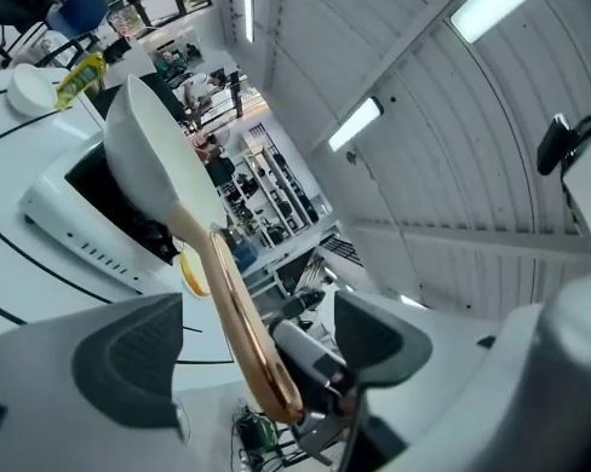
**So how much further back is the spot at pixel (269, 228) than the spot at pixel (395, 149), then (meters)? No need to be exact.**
1.4 meters, approximately.

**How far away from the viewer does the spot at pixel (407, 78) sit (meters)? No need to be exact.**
It's roughly 1.2 meters from the lens.

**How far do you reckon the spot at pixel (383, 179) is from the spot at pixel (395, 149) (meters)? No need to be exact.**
Close to 0.6 meters.

